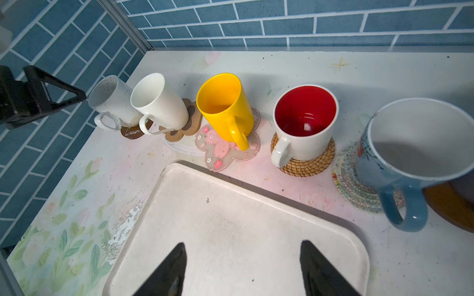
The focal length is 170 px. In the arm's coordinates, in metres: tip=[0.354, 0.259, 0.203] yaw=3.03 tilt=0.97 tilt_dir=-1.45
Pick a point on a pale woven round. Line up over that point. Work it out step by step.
Pale woven round: at (297, 168)
Spot straight below the gripper: (277, 246)
Error right in the image ≈ 0.044 m
Error up in the image ≈ 0.114 m
Image right, in the arm's axes = (cos(yaw), sin(yaw)) = (cos(3.03), sin(3.03)) = (-0.994, 0.111)
Image up, in the arm's axes = (-sin(yaw), cos(yaw)) = (-0.111, -0.994)
Move = error right * image right + error up * image up = 0.044 * (-0.994, 0.111) + 0.114 * (-0.111, -0.994) = (-0.056, -0.108) m
New position = tip + move = (0.354, 0.259) + (-0.056, -0.108) = (0.298, 0.151) m
Length of the move = sqrt((-0.056)^2 + (-0.108)^2) = 0.122 m
Lined up already (within 0.02 m)? 0.122 >= 0.02, so no
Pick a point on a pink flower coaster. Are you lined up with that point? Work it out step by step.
Pink flower coaster: at (223, 151)
Spot straight below the gripper: (277, 246)
Error right in the image ≈ -0.098 m
Error up in the image ≈ 0.165 m
Image right, in the arm's axes = (cos(yaw), sin(yaw)) = (cos(3.03), sin(3.03)) = (-0.994, 0.111)
Image up, in the arm's axes = (-sin(yaw), cos(yaw)) = (-0.111, -0.994)
Move = error right * image right + error up * image up = -0.098 * (-0.994, 0.111) + 0.165 * (-0.111, -0.994) = (0.079, -0.175) m
New position = tip + move = (0.354, 0.259) + (0.079, -0.175) = (0.433, 0.084) m
Length of the move = sqrt(0.079^2 + (-0.175)^2) = 0.192 m
Lined up (within 0.02 m)? 0.192 >= 0.02, so no
